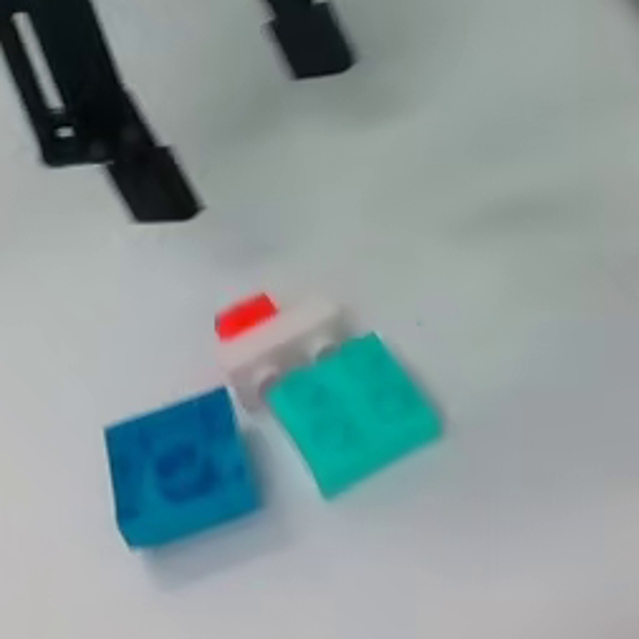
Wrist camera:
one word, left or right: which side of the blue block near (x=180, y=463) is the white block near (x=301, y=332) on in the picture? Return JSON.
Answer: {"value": "right"}
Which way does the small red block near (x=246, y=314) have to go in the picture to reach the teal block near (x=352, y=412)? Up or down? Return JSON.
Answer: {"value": "down"}
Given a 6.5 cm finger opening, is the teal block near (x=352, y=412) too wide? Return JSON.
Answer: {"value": false}
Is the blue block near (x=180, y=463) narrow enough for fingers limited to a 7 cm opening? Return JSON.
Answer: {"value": true}
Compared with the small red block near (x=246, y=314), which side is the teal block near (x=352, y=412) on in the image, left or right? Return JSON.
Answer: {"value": "right"}
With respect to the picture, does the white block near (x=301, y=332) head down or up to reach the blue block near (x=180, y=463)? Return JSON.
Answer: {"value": "down"}
